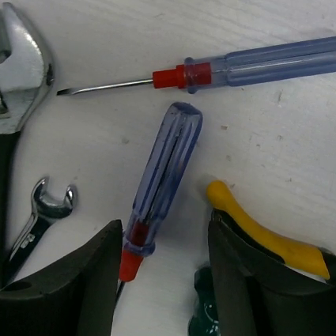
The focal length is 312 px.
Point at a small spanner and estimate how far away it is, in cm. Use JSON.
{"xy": [37, 220], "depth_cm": 17.7}
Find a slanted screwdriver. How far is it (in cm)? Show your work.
Pixel: (162, 168)
Opposite edges: (136, 196), (168, 208)
Apparent size = √((168 - 136)² + (208 - 196)²) = 34 px
Actual size ≈ 1.8 cm
Depth = focal length × actual size / apparent size = 312 × 1.8 / 34 = 16.5 cm
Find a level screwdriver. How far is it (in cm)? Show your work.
Pixel: (259, 63)
Opposite edges: (204, 57), (208, 88)
Apparent size = √((208 - 204)² + (88 - 57)²) = 31 px
Actual size ≈ 1.3 cm
Depth = focal length × actual size / apparent size = 312 × 1.3 / 31 = 13.1 cm
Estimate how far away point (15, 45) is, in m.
0.139
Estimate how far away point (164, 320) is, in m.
0.199
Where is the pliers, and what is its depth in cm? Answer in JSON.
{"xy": [270, 243], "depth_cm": 15.9}
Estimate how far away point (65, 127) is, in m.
0.160
